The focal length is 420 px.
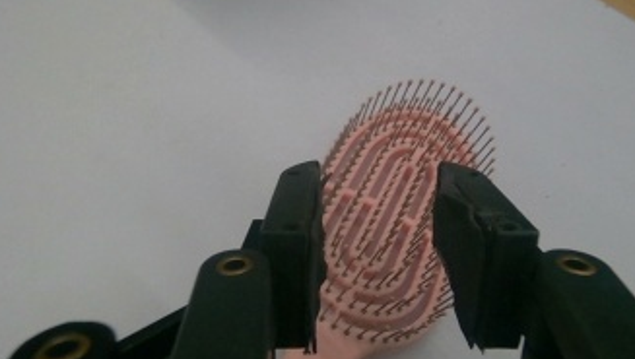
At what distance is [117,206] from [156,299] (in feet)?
0.141

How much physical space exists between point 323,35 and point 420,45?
63 millimetres

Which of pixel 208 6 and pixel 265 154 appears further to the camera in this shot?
pixel 208 6

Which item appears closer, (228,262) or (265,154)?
(228,262)

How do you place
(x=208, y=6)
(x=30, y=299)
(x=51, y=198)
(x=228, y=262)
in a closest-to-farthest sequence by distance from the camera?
(x=228, y=262), (x=30, y=299), (x=51, y=198), (x=208, y=6)

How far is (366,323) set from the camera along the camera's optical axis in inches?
6.14

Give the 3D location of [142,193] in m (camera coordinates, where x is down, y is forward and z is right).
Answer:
(0.006, 0.180, -0.072)

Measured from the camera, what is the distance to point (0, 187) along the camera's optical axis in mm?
173

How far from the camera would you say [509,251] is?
0.231 feet

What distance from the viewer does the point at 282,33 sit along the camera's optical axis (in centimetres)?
24.8

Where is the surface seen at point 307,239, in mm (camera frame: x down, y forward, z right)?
(10, 74, -2)

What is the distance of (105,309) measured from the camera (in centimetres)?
15.4

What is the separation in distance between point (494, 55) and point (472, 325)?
240 mm

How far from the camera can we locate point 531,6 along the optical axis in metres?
0.315

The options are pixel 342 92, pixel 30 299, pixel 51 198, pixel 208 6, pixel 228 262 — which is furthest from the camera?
pixel 208 6

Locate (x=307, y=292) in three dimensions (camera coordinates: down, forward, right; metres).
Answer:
(0.020, 0.076, -0.002)

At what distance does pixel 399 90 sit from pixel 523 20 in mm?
141

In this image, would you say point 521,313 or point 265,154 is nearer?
point 521,313

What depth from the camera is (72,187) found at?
0.177m

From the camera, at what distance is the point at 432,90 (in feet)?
0.797

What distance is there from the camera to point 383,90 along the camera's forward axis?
0.237m

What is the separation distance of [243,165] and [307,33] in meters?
0.103
